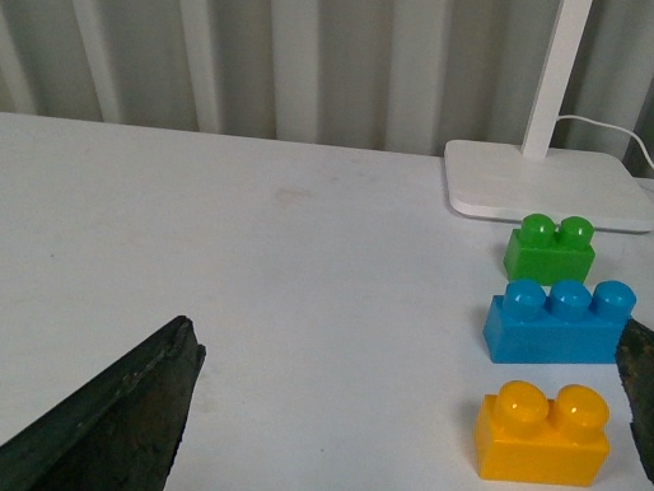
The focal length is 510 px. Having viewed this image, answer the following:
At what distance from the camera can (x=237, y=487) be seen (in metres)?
0.28

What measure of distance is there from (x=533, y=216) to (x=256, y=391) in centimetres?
26.0

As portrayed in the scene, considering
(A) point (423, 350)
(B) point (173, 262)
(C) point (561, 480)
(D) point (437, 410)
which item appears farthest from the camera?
(B) point (173, 262)

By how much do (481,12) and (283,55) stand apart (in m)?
0.24

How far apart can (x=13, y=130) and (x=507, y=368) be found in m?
0.68

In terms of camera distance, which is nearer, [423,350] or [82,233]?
[423,350]

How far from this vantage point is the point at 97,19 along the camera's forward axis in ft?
2.10

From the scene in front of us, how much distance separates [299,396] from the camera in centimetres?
33.4

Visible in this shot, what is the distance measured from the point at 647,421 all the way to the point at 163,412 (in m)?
0.08

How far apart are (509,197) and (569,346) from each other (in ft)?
0.70

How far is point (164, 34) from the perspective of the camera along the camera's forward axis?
2.180ft

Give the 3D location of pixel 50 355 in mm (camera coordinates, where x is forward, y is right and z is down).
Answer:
(362, -192, 76)

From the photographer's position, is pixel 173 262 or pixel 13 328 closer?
pixel 13 328

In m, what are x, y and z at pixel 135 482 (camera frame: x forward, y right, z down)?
(0.080, -0.030, 0.037)

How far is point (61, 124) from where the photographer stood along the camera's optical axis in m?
0.71

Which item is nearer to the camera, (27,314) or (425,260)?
(27,314)

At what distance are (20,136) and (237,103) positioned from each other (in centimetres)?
28.1

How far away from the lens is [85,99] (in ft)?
2.41

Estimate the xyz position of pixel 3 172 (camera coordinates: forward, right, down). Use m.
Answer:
(0.587, -0.364, -0.083)

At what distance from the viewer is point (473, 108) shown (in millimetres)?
650

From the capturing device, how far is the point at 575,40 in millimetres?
508

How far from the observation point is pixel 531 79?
60.3 cm

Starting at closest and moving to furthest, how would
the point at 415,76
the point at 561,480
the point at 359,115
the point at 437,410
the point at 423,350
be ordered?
the point at 561,480 → the point at 437,410 → the point at 423,350 → the point at 415,76 → the point at 359,115
